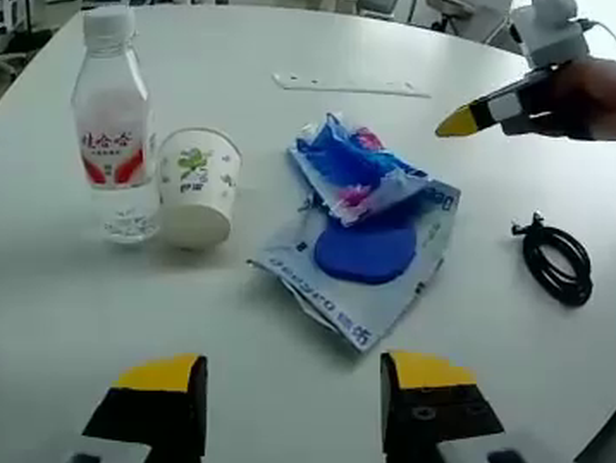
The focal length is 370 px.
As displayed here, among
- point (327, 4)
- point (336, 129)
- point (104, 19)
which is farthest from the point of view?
point (327, 4)

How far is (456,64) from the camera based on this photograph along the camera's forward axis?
2.764 feet

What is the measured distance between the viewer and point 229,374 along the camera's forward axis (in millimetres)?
212

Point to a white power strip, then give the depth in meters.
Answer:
(350, 85), 0.563 meters

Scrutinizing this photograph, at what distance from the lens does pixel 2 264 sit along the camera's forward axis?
0.709 feet

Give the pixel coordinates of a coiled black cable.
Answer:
(556,257)

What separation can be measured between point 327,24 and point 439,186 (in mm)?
730

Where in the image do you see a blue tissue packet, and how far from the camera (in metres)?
(350, 167), 0.337 metres

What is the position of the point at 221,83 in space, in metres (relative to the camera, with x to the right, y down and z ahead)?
(-0.127, -0.215, 0.490)

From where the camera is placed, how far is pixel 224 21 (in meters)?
0.75

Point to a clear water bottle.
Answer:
(112,133)

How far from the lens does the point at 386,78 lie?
629mm

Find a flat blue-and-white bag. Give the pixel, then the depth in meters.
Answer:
(357, 267), 0.280 meters

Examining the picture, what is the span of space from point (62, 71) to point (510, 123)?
642mm

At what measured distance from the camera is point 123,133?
0.638 feet

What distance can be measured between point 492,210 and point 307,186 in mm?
223

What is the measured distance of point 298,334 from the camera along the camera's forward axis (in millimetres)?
243

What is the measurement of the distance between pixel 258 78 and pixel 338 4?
10.264 ft

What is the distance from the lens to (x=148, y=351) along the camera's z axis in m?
0.21

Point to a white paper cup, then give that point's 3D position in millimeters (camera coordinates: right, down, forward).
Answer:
[198,188], at (-77, -30, 245)

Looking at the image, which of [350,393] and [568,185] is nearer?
[350,393]

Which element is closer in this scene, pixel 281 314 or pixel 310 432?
pixel 310 432

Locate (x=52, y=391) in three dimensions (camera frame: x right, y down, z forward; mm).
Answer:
(-157, 105, 169)
